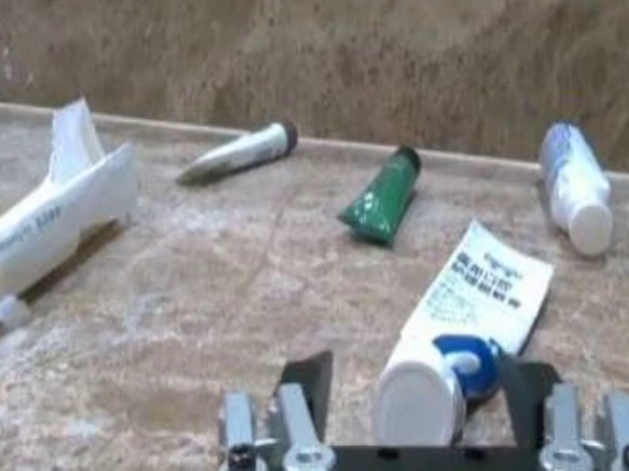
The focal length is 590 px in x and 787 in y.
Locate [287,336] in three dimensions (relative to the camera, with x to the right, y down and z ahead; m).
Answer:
(-0.012, 0.036, 0.287)

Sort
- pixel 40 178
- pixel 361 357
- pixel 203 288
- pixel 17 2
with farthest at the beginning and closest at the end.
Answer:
1. pixel 17 2
2. pixel 40 178
3. pixel 203 288
4. pixel 361 357

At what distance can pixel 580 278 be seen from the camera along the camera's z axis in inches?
12.81

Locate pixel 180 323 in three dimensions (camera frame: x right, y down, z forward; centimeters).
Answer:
(-6.4, 3.2, 29.9)

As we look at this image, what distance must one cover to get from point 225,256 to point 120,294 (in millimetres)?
63

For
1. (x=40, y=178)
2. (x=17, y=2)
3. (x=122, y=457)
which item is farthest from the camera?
(x=17, y=2)

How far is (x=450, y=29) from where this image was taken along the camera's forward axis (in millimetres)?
504

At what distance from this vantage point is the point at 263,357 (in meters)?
0.273

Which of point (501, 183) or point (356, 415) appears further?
point (501, 183)

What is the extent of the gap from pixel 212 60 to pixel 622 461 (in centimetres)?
52.5

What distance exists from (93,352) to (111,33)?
41.1 centimetres

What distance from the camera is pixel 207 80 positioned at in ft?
1.966

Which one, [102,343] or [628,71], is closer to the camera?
[102,343]

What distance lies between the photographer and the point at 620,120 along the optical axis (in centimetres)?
46.8

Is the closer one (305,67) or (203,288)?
(203,288)

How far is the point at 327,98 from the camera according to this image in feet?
1.831

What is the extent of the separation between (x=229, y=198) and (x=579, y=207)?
0.245m

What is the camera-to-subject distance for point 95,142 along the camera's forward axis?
40.9 cm

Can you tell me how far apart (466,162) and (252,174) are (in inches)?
7.36

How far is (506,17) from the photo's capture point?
1.587 ft

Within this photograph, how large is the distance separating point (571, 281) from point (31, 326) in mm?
282

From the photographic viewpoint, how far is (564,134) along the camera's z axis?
1.378ft

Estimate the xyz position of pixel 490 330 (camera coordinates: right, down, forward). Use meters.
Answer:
(0.081, 0.033, 0.266)
